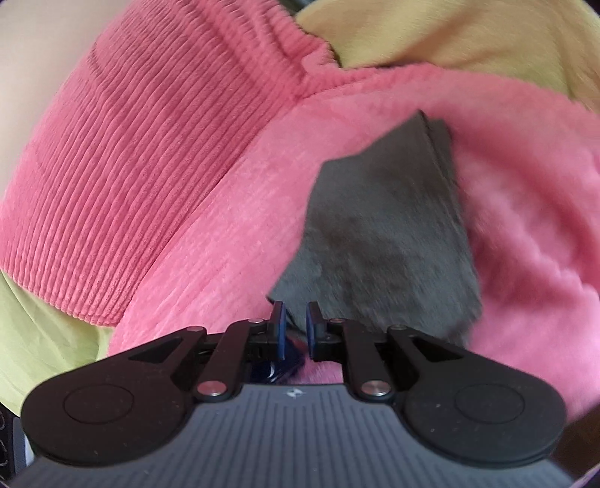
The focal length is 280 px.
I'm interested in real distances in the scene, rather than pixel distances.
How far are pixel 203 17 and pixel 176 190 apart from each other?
0.340 m

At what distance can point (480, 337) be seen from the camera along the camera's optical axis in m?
0.110

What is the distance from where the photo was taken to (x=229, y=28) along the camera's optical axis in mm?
387

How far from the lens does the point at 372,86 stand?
0.984 feet

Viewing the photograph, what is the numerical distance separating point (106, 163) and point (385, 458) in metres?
0.549

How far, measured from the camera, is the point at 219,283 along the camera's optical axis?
31.7 centimetres

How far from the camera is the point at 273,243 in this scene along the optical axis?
28.4cm

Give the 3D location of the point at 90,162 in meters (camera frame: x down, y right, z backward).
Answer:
(-0.144, -0.373, -0.403)

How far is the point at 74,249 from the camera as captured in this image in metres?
0.448

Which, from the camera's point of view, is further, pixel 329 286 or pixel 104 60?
pixel 104 60

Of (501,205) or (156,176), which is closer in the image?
(501,205)

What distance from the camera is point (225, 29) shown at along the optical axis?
390 millimetres

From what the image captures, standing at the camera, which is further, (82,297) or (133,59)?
(82,297)

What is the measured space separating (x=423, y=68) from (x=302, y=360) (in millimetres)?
335

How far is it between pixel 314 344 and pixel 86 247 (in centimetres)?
56.1

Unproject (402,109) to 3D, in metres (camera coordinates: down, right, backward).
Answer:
(-0.124, 0.105, -0.231)

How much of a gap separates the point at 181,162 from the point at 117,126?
14.3cm

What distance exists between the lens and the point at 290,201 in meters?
0.308

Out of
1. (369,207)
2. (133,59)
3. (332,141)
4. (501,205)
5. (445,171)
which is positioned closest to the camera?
(501,205)

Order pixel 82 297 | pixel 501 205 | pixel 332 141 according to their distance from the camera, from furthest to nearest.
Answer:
pixel 82 297
pixel 332 141
pixel 501 205

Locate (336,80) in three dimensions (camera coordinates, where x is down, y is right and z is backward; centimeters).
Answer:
(-24.5, 6.8, -37.6)

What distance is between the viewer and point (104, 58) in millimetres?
349
